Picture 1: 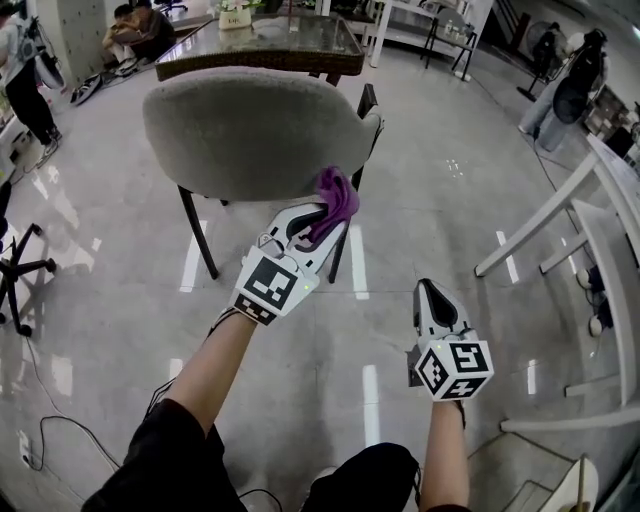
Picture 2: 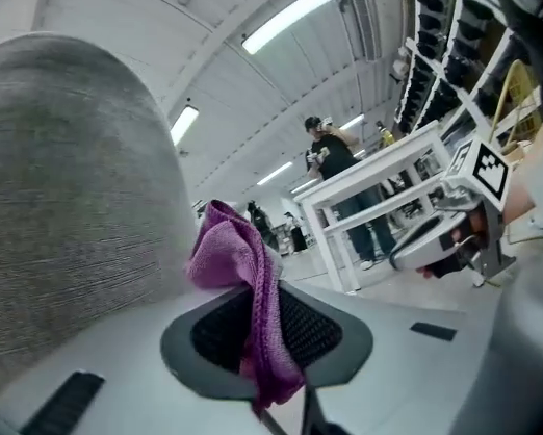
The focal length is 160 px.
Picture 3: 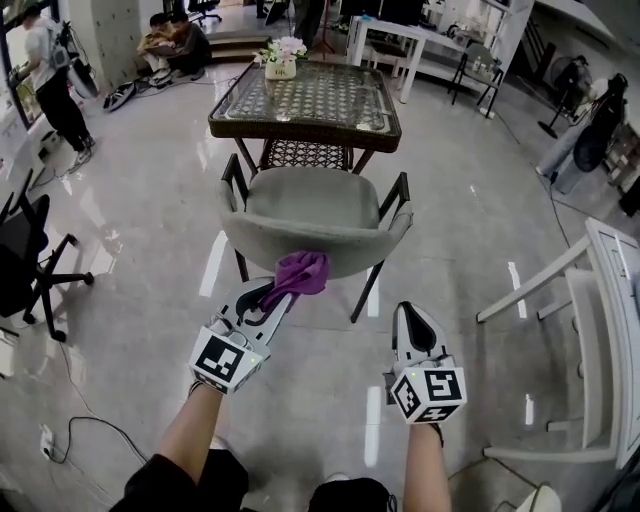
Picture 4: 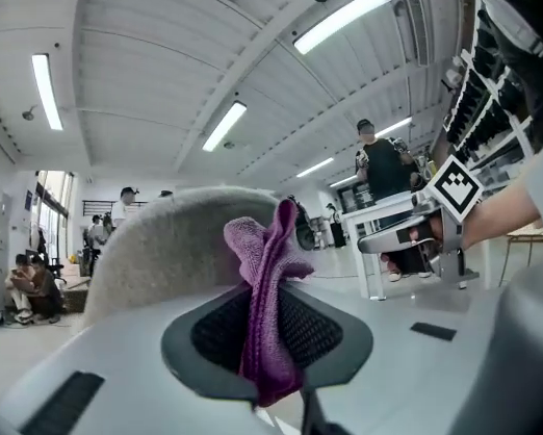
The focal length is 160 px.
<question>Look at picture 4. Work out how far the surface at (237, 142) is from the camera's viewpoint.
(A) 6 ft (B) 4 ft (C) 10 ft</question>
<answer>C</answer>
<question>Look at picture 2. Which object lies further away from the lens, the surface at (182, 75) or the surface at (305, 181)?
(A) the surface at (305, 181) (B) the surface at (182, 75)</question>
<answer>A</answer>
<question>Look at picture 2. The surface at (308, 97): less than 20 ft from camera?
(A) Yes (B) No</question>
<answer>A</answer>
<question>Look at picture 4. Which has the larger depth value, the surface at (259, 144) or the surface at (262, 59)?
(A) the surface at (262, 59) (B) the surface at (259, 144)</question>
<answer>B</answer>
